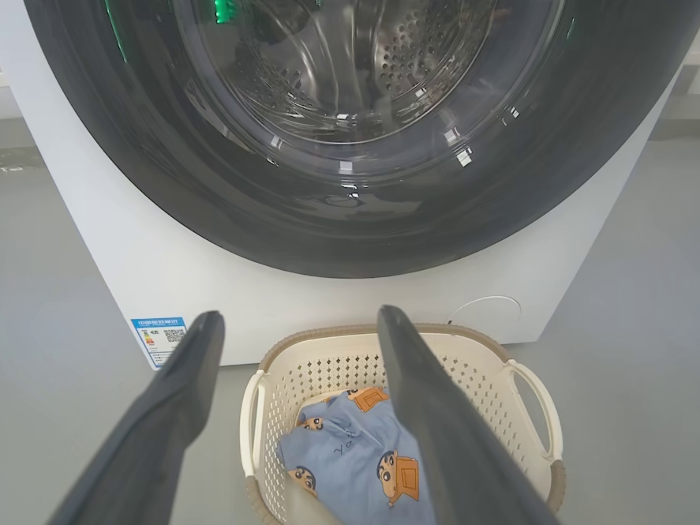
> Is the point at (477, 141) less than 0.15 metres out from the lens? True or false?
False
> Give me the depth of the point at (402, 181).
Around 38.8 centimetres.
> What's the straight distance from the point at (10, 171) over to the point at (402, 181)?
~113.3 centimetres
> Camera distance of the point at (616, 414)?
54.6 centimetres.
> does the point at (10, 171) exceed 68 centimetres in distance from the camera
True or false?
True
